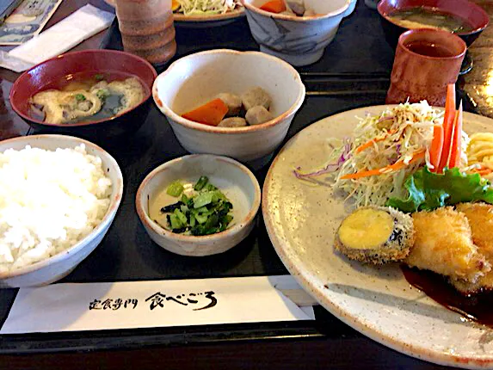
From where the picture was taken, the spot at pixel (301, 156) is about 54 cm away.
From the carrot stick at (447, 126) to the spot at pixel (479, 57) it is 25 cm.
Between the carrot stick at (447, 126) and the spot at pixel (75, 28), the one lying at greater depth is the spot at pixel (75, 28).
Of the spot at pixel (479, 57) and the spot at pixel (190, 292), the camera is closer to the spot at pixel (190, 292).
The direct distance between the spot at pixel (190, 292) and the spot at pixel (75, 28) works out to 40 cm.
